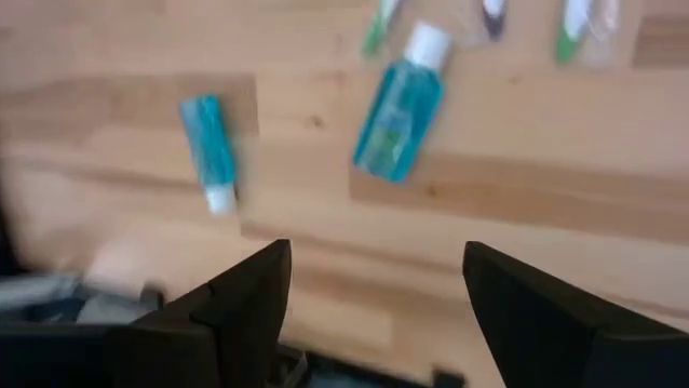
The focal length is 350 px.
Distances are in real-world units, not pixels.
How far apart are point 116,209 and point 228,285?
35.4 cm

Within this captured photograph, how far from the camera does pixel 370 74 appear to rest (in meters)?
0.22

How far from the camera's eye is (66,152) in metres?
0.37

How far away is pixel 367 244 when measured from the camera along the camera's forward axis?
0.26 metres

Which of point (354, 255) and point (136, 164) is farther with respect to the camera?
point (136, 164)

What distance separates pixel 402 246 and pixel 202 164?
6.40 inches

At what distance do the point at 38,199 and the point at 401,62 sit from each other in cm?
45.3

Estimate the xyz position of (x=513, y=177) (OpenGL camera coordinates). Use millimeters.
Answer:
(101, 10, -208)

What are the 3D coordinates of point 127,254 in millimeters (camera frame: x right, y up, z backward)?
(-231, -64, -373)

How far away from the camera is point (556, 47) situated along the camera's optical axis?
0.18 meters

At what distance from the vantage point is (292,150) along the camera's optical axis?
26.1cm

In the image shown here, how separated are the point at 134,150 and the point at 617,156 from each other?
1.211 feet

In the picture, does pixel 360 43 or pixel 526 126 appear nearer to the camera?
pixel 526 126

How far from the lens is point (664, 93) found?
0.564 feet

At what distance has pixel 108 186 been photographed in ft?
1.16

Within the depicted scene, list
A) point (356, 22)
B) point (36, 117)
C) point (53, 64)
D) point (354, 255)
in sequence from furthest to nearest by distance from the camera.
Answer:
point (36, 117) → point (53, 64) → point (354, 255) → point (356, 22)

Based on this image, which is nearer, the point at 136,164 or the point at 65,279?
the point at 136,164

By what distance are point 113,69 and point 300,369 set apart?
30.5 centimetres

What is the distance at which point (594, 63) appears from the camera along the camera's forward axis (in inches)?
7.01

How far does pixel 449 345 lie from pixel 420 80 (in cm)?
18.6

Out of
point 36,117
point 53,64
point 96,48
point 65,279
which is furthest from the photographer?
point 65,279

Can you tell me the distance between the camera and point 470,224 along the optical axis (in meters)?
0.23

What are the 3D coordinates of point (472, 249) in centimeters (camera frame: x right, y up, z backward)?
(3.7, -1.6, -10.2)
